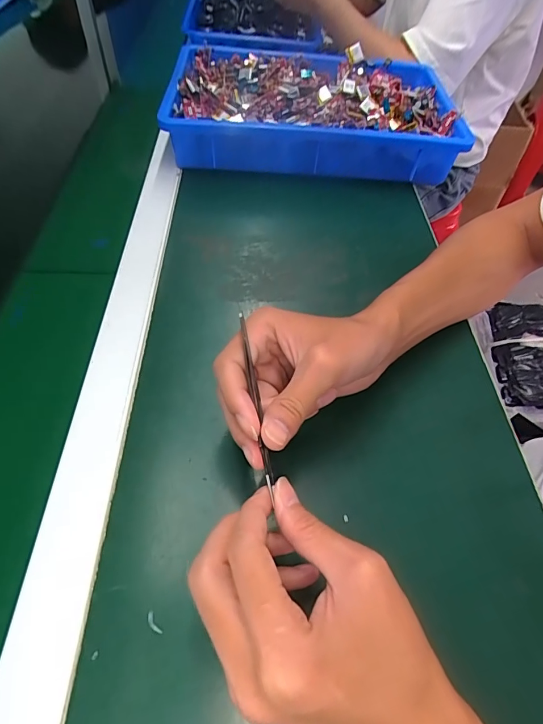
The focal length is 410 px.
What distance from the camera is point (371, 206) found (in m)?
0.50

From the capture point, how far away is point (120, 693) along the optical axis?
0.21m

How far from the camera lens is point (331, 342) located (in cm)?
25.6

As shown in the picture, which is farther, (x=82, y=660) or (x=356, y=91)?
(x=356, y=91)

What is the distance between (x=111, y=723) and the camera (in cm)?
20.7

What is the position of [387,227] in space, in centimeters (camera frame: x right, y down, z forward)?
(13.3, -15.6, 47.3)

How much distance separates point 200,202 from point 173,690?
0.45 metres

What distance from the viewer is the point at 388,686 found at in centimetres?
17.2

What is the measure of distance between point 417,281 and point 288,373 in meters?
0.13

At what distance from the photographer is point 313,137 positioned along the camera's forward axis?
1.538ft

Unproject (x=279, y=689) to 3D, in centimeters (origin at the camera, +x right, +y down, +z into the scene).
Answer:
(0.3, 12.3, 15.5)

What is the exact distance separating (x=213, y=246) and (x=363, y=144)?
223 mm

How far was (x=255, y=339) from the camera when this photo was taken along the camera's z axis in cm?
26.1

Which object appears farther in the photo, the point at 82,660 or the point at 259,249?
the point at 259,249

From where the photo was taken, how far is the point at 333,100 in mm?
539

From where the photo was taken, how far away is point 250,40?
699 mm

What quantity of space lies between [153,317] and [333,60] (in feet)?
1.70

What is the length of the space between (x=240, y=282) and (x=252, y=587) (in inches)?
11.36

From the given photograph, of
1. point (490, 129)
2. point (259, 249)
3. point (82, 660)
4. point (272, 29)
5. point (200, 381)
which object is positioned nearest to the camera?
point (82, 660)

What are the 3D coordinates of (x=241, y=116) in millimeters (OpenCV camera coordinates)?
(-37, -296, 494)

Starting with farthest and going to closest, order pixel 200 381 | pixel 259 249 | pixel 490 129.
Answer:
pixel 490 129
pixel 259 249
pixel 200 381

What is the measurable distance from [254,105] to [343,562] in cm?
50.8

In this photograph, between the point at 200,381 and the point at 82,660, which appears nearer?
the point at 82,660
